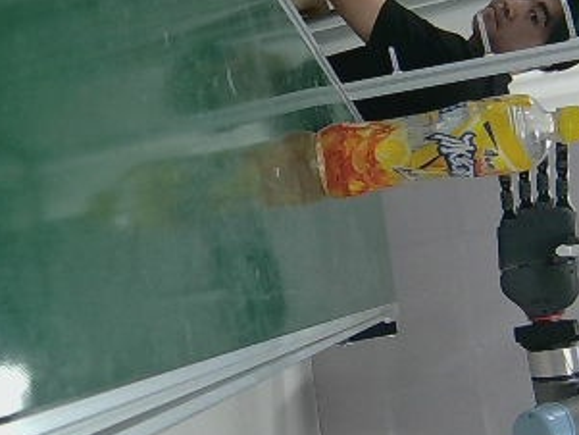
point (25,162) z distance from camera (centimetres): 21.1
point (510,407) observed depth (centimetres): 163.3
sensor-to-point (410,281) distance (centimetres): 168.1
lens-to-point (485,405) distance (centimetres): 164.1
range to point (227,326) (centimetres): 38.8
